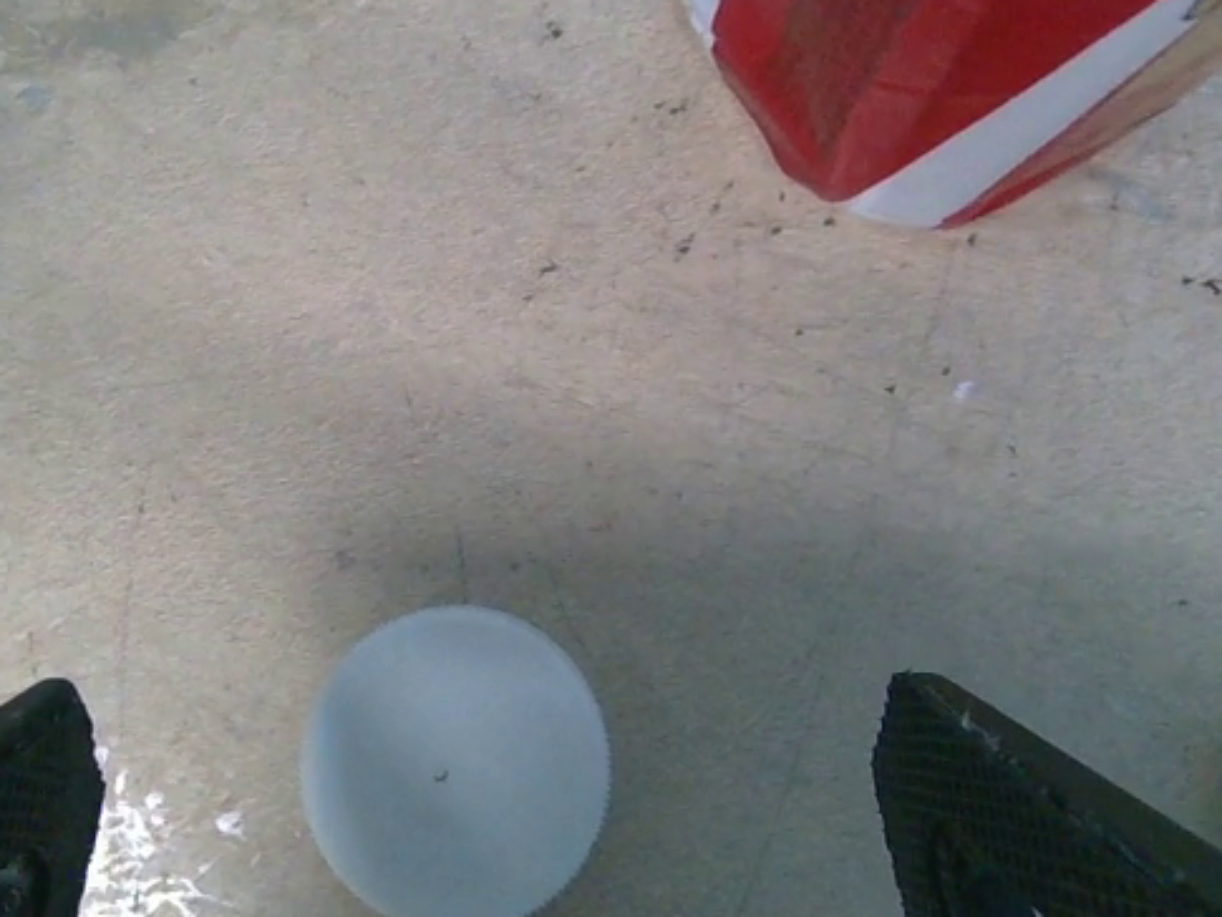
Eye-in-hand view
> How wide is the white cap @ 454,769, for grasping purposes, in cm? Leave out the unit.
3.9
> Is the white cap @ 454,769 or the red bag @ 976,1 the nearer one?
red bag
